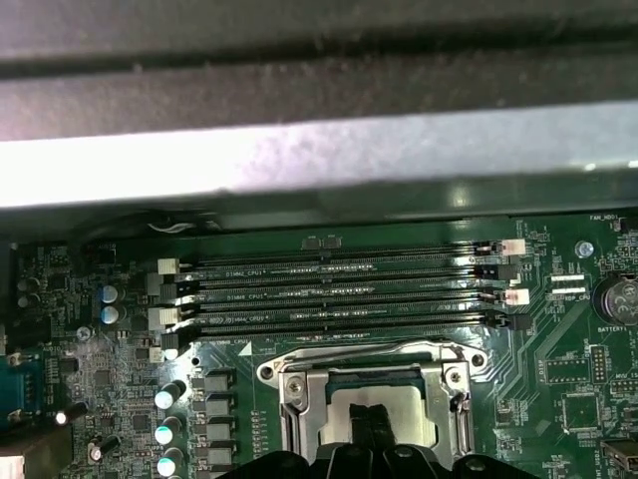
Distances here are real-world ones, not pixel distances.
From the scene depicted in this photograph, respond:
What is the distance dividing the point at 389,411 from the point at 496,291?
6.8 centimetres

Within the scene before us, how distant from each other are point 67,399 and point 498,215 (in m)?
0.212

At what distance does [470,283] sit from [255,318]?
9.6 centimetres

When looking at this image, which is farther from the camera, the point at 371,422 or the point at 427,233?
the point at 427,233

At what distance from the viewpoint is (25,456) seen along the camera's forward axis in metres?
0.149

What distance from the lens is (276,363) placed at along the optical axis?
0.174m

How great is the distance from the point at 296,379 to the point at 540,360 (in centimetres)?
11.0

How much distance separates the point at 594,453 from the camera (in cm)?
17.4

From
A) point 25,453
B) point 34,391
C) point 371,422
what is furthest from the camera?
point 34,391

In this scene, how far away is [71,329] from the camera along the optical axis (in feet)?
0.584

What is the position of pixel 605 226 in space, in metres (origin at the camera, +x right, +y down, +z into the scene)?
(0.131, -0.008, 0.178)

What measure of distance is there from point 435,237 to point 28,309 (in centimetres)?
18.4

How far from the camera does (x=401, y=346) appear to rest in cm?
17.2

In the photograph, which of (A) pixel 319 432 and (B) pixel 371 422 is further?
(A) pixel 319 432

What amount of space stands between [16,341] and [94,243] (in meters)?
0.049

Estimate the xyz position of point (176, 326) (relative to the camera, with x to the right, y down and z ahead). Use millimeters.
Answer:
(-63, 37, 174)

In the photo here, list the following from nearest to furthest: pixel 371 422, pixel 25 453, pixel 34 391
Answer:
pixel 371 422 → pixel 25 453 → pixel 34 391

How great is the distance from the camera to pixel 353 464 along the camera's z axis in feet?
0.287

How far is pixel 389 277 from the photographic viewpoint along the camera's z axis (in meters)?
0.175

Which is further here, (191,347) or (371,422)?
(191,347)

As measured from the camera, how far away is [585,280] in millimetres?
177

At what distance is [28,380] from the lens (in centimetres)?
17.1

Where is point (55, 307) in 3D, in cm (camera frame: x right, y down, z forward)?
(-12.1, 2.9, 17.8)
